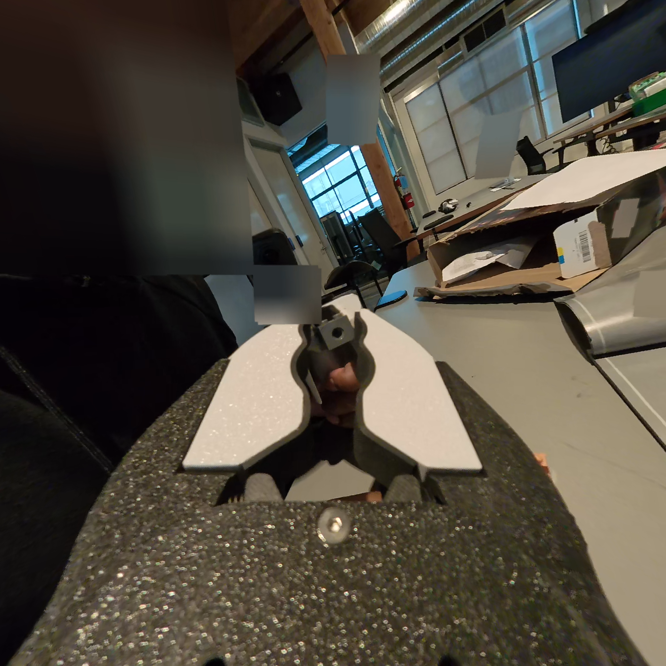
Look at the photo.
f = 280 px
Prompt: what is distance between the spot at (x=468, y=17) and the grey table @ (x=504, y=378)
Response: Approximately 5916 millimetres.

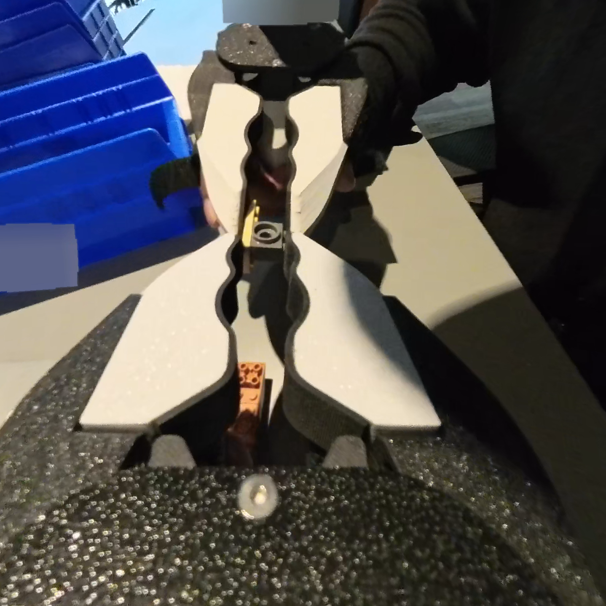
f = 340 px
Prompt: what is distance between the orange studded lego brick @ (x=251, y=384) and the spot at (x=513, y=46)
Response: Approximately 296 millimetres.

